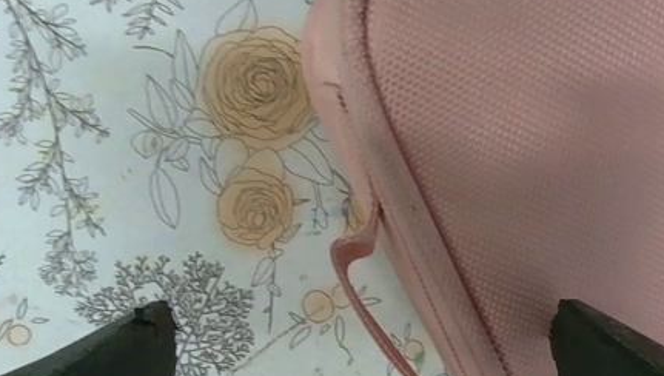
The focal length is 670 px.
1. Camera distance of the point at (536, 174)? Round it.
14 cm
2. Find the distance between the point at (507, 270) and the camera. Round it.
14 cm
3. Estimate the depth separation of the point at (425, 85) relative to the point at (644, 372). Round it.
4 cm
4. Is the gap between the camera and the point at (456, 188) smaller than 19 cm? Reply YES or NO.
YES
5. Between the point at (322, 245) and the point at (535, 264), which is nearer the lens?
The point at (535, 264)
